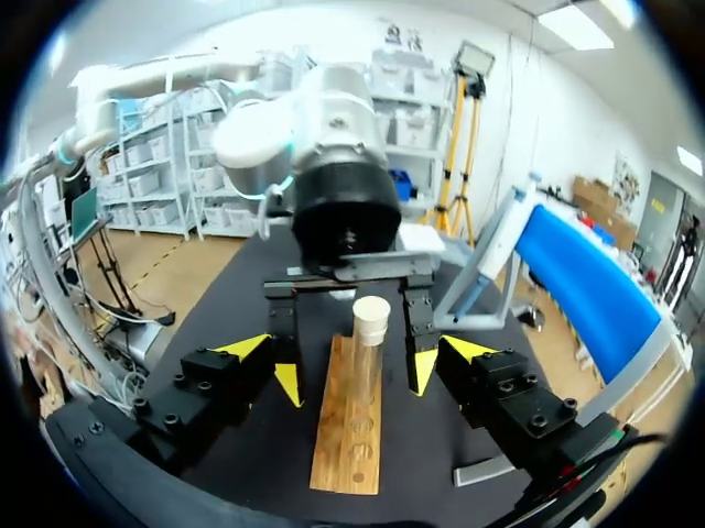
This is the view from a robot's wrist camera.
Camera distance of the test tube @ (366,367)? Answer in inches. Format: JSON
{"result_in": 6.4}
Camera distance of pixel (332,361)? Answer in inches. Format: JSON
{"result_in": 12.5}
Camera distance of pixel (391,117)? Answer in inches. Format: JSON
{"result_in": 56.7}
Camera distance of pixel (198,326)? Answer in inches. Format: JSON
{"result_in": 13.9}
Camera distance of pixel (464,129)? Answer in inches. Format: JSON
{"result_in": 73.2}
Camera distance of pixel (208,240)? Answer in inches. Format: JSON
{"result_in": 83.8}
